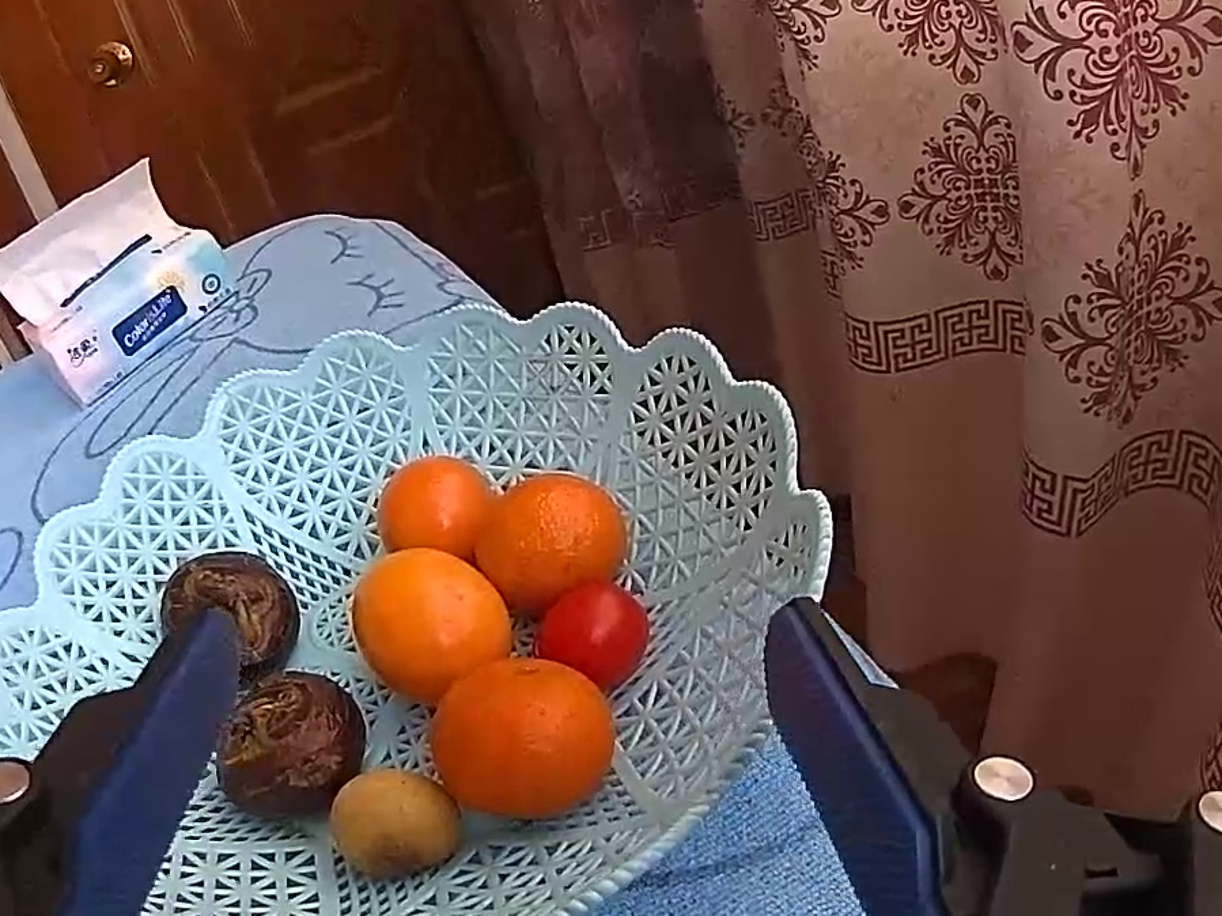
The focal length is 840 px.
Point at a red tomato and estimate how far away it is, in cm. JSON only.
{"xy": [589, 629], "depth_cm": 18.7}
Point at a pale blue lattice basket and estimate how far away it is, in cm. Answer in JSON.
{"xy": [287, 464], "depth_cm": 27.2}
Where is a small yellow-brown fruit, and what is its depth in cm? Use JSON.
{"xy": [393, 825], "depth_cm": 15.6}
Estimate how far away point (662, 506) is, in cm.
22.1
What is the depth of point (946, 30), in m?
0.475
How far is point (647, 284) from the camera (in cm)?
97.4
